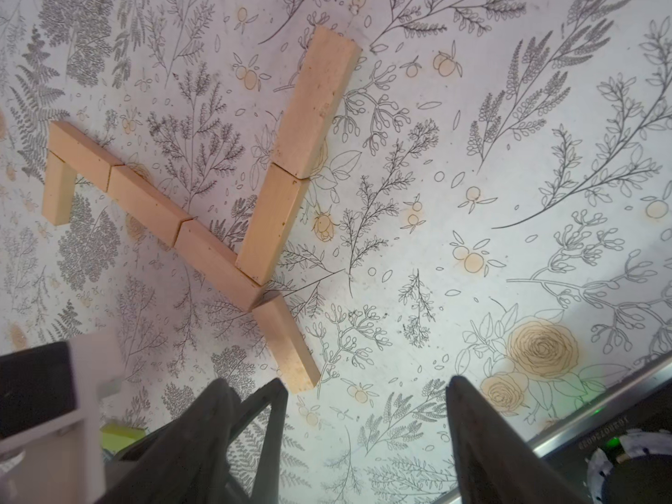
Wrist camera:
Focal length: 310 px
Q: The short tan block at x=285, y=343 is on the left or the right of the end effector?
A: Left!
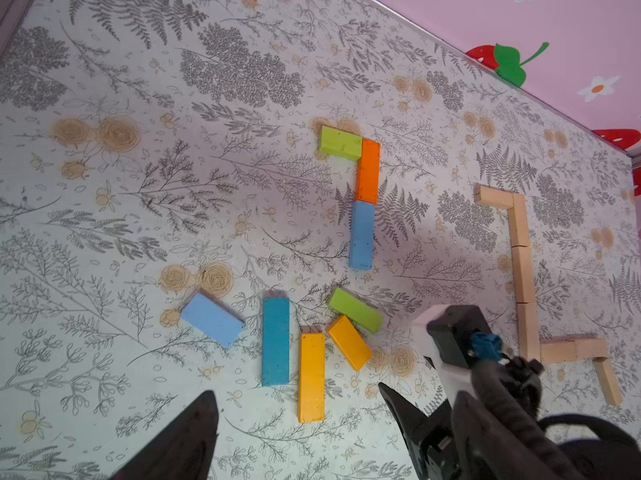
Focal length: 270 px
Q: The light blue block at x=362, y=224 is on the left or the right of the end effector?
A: Right!
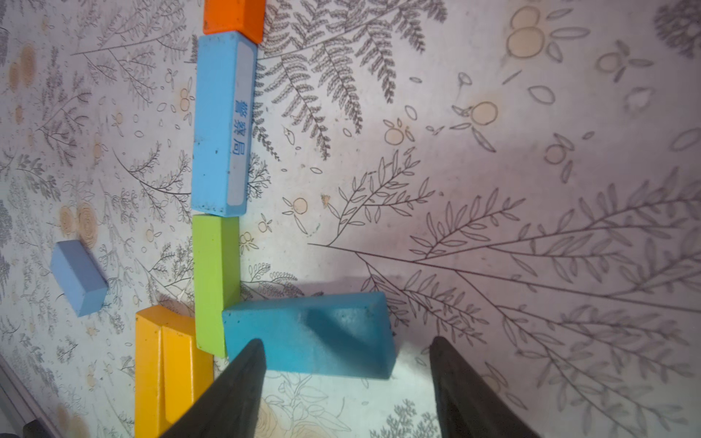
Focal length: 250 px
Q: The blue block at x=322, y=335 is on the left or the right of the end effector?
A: Left!
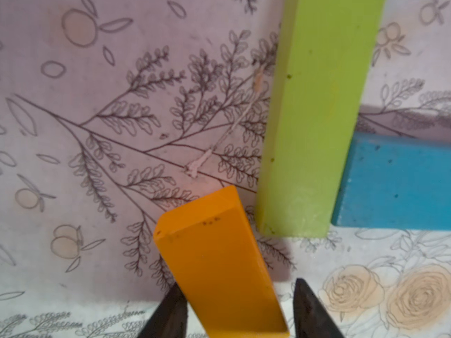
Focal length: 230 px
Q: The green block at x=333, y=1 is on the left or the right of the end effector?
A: Right!
